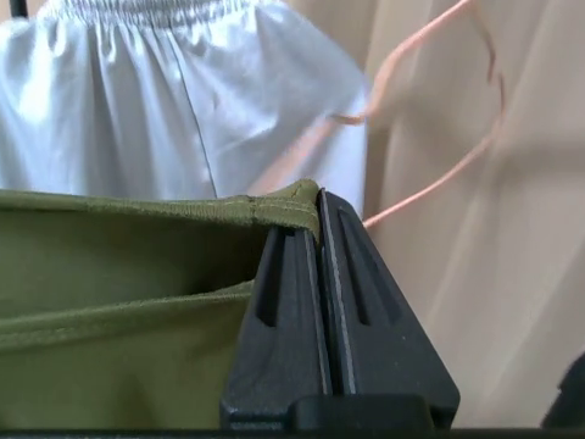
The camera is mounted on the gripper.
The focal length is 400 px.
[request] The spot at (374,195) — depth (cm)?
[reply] 61.9
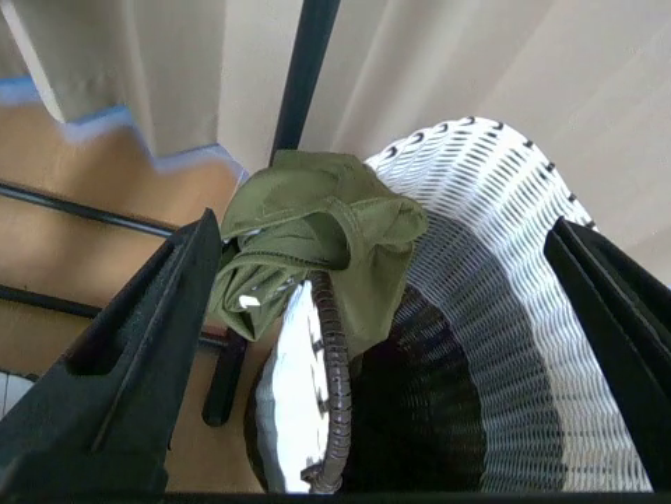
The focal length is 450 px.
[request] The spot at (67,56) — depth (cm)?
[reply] 72.3
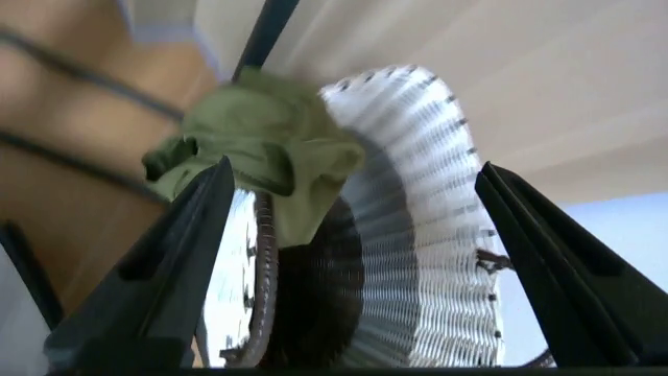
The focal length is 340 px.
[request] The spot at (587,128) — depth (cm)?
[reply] 60.1
